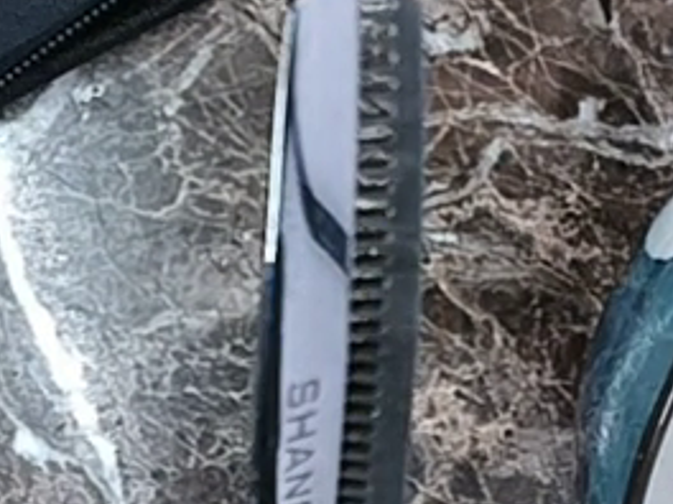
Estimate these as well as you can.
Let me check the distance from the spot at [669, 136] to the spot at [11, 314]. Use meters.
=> approximately 0.127 meters
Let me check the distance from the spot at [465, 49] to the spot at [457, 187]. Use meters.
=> approximately 0.024 meters
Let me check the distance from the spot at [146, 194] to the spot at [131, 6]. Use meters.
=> approximately 0.034 meters
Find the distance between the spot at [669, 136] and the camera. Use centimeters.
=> approximately 15.0 centimeters
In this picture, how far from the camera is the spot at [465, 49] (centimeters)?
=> approximately 14.8 centimeters
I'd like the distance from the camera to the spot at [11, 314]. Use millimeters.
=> approximately 158 millimeters
